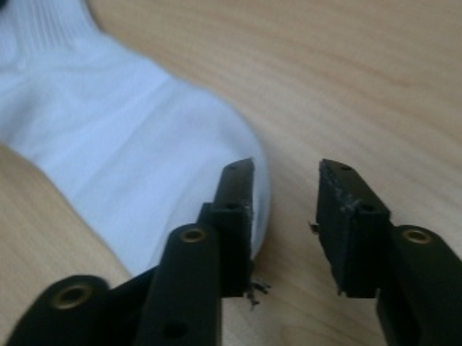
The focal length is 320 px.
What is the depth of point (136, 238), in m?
0.136
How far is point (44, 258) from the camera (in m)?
0.147
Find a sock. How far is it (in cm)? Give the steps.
Location: (129, 134)
Edge pixels: (65, 195), (170, 75)
Size in the image = √((170 - 65)² + (195 - 75)²) = 159 px
Physical size ≈ 8.5 cm
Depth = focal length · physical size / size in the image = 320 · 8.5 / 159 = 17.1 cm
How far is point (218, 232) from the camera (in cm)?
7.5
